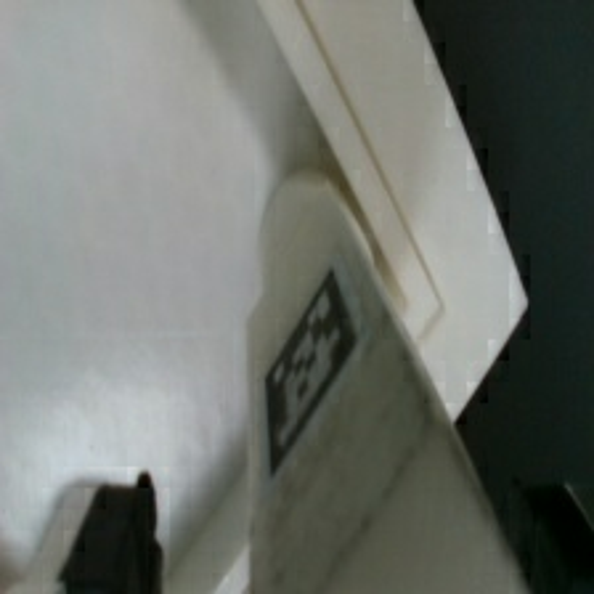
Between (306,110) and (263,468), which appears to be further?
(306,110)

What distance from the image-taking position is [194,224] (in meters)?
0.13

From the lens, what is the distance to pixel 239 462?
0.15 m

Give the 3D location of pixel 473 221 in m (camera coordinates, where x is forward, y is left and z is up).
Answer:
(0.122, -0.050, 0.012)

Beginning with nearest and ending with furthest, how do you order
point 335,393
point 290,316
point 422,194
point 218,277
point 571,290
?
1. point 335,393
2. point 290,316
3. point 422,194
4. point 218,277
5. point 571,290

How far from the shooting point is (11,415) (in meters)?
0.14

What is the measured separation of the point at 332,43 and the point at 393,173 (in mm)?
26

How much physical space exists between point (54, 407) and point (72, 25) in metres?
0.07

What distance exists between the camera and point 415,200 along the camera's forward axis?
0.12m

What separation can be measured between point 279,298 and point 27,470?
0.10 metres

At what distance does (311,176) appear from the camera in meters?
0.13

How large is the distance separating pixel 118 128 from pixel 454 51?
0.11 meters

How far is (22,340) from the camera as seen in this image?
0.13 meters

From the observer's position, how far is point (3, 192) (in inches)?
4.81

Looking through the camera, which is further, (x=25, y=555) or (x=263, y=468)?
(x=25, y=555)

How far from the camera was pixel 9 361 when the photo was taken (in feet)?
0.43

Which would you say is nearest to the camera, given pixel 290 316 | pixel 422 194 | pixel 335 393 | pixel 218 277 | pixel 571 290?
pixel 335 393

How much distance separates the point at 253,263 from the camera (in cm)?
14.0

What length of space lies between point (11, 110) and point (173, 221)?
0.153ft

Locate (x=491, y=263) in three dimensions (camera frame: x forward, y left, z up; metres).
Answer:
(0.126, -0.057, 0.005)

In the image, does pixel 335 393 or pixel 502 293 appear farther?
pixel 502 293

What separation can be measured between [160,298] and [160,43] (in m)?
0.04

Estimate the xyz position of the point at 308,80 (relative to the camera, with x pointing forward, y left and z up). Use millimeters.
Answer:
(106, -2, 30)
